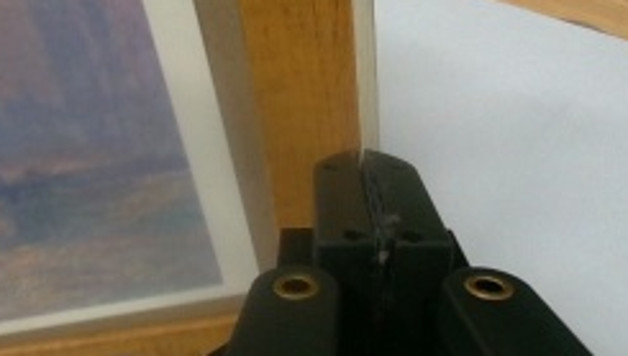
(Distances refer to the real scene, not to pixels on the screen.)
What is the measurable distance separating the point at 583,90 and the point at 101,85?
21.3cm

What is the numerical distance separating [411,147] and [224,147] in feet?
0.478

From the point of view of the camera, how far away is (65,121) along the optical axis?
12.7 cm

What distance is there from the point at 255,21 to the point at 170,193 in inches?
1.75

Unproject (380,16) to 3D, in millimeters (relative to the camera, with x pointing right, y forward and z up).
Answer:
(35, 291, 85)

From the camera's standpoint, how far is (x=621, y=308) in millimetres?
190

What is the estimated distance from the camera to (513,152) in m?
0.232

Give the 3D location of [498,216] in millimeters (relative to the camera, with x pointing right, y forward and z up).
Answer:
(70, 214, -15)

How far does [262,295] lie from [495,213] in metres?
0.163

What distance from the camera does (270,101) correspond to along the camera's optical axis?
3.72 inches

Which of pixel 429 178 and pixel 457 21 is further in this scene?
pixel 457 21

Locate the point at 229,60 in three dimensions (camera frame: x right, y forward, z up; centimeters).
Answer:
(-1.4, 9.3, 2.0)

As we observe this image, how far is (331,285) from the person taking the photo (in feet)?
0.238

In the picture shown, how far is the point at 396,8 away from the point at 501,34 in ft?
0.182

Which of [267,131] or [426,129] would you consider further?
[426,129]

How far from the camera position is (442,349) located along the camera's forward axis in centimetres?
8.0

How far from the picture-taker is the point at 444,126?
24.2cm

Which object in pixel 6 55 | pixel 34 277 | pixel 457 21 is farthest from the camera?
pixel 457 21

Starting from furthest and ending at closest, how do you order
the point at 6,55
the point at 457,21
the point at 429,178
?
the point at 457,21, the point at 429,178, the point at 6,55

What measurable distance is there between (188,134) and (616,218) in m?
0.175

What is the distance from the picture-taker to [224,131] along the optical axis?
0.100 meters

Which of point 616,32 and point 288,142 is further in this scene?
point 616,32

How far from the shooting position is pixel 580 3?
31.9cm
